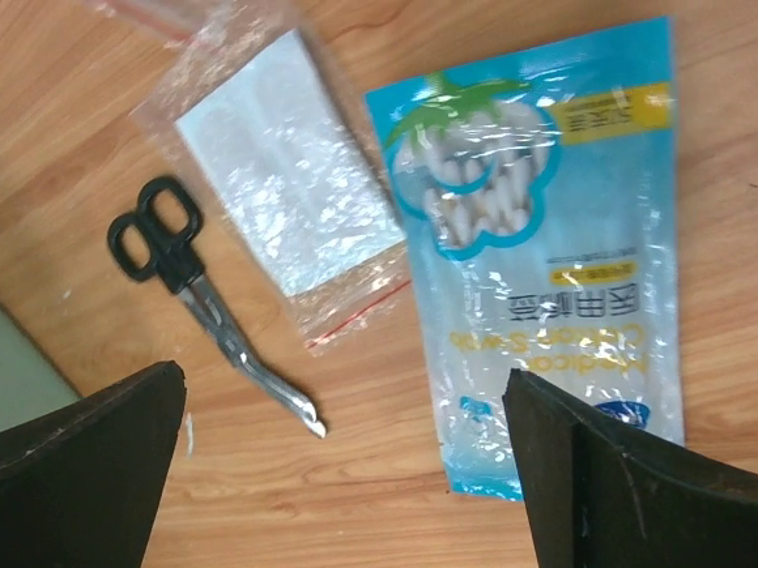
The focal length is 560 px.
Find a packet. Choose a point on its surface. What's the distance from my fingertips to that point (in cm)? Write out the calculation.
Where the fingertips would meet: at (341, 378), depth ≈ 14.9 cm
Packet: at (526, 137), depth ≈ 17.8 cm
Forward = object depth − fingertip depth = 17.8 − 14.9 = 2.9 cm
Right of the fingertips ≈ 5.7 cm
Down from the fingertips ≈ -7.3 cm
Straight-line distance = √(forward² + right² + down²) = √(2.9² + 5.7² + (-7.3)²) = 9.7 cm
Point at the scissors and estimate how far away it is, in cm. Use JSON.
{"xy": [175, 264], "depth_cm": 26.7}
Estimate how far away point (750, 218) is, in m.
0.172
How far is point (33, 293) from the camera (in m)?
0.328
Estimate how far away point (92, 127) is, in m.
0.264
